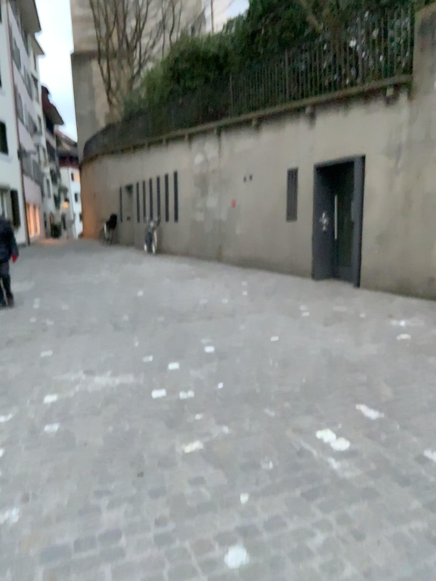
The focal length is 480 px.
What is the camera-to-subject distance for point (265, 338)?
15.6ft

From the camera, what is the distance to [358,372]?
372 centimetres

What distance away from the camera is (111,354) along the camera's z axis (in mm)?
4645

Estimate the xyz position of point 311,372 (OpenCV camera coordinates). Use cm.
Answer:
(74, 69, 380)

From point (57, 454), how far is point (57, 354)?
7.06ft

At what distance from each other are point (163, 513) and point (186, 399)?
1337mm

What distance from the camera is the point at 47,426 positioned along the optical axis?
10.3ft

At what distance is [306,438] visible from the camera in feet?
8.87

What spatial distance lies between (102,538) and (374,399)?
195 centimetres

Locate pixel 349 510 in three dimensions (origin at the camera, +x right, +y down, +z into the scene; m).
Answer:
(0.55, 0.95, 2.03)

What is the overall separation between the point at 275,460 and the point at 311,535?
60 cm

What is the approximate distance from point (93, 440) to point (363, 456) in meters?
1.54

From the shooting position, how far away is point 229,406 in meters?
3.24

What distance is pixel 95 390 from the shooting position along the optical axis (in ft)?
12.2

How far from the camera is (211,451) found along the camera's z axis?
2.63 meters

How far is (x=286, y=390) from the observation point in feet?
11.3

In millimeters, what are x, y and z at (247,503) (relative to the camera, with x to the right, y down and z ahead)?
(133, 960, 2117)
